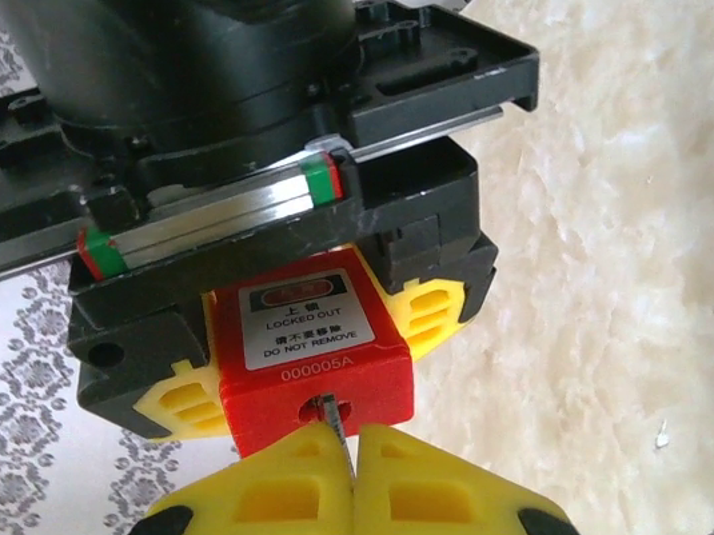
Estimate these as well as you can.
Estimate the real-world distance between the red padlock at 315,351 and the point at 669,399. Give it in centimetres.
Answer:
Estimated: 26.4 centimetres.
Estimate the real-world distance between the point at 670,272 and the point at 686,252. Give it in centimetres.
Answer:
Estimated: 1.4 centimetres.
Estimate the real-world distance between the point at 324,242 and the point at 194,164. Give it in centimetres.
Answer:
Estimated: 2.4 centimetres.
Estimate the real-world distance between the point at 216,199 and the point at 352,424. Give it in centimetres.
Answer:
Estimated: 5.7 centimetres.
Find the depth of the point at 669,399. Give it in centimetres.
Answer:
It's about 28.9 centimetres away.
Would you say the red padlock at 315,351 or the point at 194,164 is farther from the camera?
Answer:
That would be the red padlock at 315,351.
